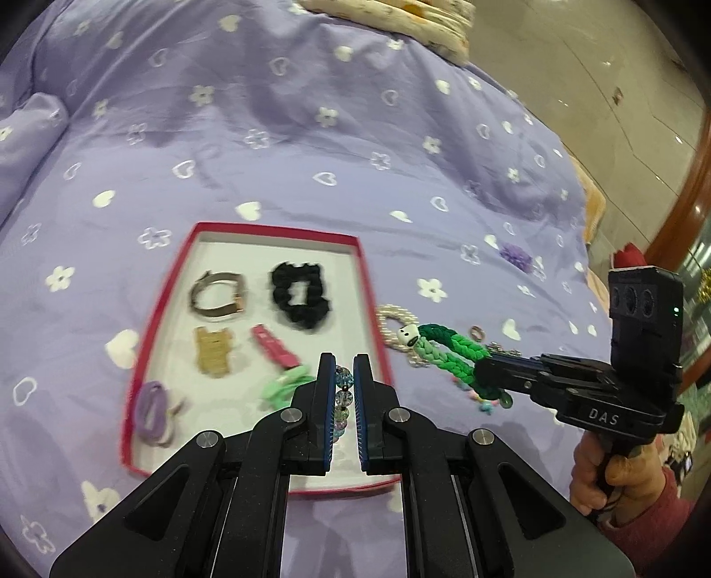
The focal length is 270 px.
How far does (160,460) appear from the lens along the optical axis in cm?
14.3

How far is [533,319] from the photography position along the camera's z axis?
1.267 ft

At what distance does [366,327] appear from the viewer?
0.28 metres

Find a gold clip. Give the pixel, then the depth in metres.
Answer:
(214, 358), 0.204 metres

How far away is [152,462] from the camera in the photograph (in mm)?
139

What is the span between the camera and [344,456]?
189 millimetres

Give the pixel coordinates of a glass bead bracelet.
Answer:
[343, 400]

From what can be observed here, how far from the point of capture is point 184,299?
0.25m

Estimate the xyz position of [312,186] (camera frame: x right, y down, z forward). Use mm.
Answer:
(-49, -171, 418)

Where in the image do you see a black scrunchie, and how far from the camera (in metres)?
[300, 294], 0.293 metres

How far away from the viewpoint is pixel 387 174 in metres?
0.50

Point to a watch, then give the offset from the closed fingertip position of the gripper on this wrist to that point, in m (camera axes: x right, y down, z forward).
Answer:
[220,297], offset (-0.127, -0.030, 0.136)

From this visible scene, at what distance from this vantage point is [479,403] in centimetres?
24.9

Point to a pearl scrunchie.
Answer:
(396, 323)

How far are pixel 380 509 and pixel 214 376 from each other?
17.1 centimetres

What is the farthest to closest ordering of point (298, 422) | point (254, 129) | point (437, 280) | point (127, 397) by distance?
point (254, 129) > point (437, 280) > point (127, 397) > point (298, 422)

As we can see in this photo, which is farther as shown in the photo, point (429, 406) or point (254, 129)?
point (254, 129)

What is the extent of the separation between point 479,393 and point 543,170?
29.64 inches

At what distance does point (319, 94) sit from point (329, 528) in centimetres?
59.6

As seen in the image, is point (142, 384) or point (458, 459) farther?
point (142, 384)

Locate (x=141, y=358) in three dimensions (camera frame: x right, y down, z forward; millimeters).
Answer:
(-164, 54, 176)

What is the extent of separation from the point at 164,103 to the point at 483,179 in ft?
2.27

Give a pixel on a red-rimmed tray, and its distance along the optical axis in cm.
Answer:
(151, 338), 19.5 cm
